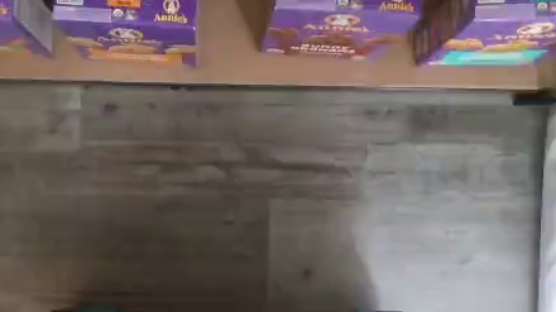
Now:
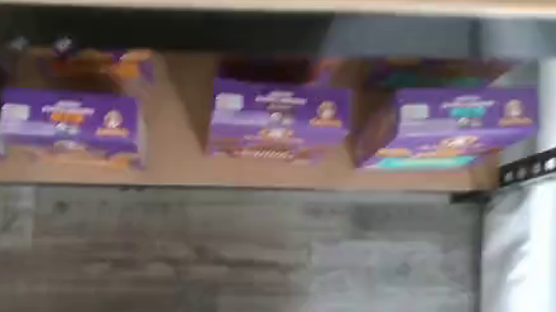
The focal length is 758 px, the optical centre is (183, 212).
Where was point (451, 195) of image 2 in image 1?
[515, 94]
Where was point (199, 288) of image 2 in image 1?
[250, 191]
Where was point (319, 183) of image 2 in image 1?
[378, 81]
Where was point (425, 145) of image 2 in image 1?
[497, 35]
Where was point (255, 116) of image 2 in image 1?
[322, 1]
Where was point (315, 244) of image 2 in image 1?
[370, 147]
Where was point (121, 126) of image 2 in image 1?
[180, 13]
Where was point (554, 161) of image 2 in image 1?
out of view
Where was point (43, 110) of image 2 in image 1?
out of view
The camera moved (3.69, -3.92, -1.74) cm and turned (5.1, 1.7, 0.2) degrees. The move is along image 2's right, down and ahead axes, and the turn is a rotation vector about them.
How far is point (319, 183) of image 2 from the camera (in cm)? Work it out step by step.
Same point in image 1: (378, 81)
Lens distortion: small
Corrected for the turn = (378, 81) rotated by (-5.1, -1.7, -0.2) degrees = (352, 150)
Parallax in x = 352 - 319 = 33 px
Pixels from centre = 352 - 183 = 169 px
Depth = (focal length * move right - pixels from centre * move ahead) / parallax = (758 * 3.69 - 169 * (-1.74)) / 33 = (2797.02 - (-294.06)) / 33 = 3091.08 / 33 = 93.7 cm
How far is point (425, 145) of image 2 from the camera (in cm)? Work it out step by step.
Same point in image 1: (497, 35)
Lens distortion: small
Corrected for the turn = (497, 35) rotated by (-5.1, -1.7, -0.2) degrees = (466, 105)
Parallax in x = 466 - 425 = 41 px
Pixels from centre = 466 - 183 = 283 px
Depth = (focal length * move right - pixels from centre * move ahead) / parallax = (758 * 3.69 - 283 * (-1.74)) / 41 = (2797.02 - (-492.42)) / 41 = 3289.44 / 41 = 80.2 cm
